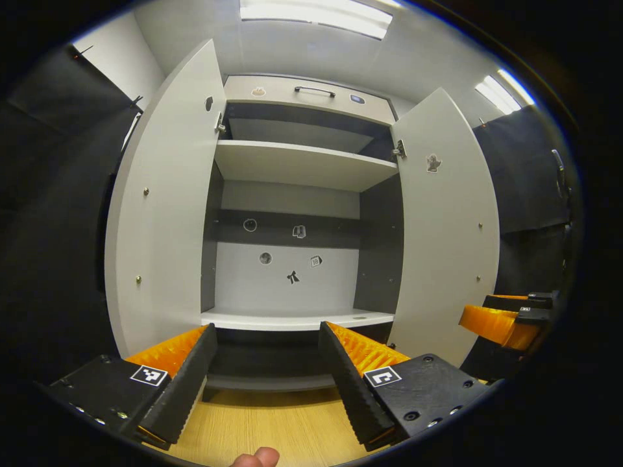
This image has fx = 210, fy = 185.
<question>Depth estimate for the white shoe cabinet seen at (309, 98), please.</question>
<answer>41.9 centimetres</answer>
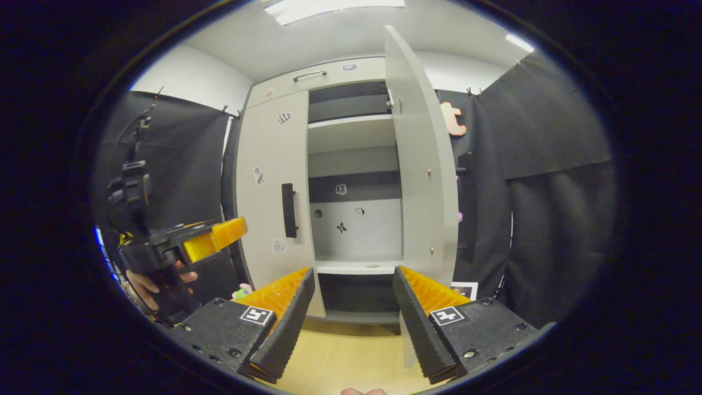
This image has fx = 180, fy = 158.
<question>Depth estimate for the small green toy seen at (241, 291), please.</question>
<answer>61.9 centimetres</answer>
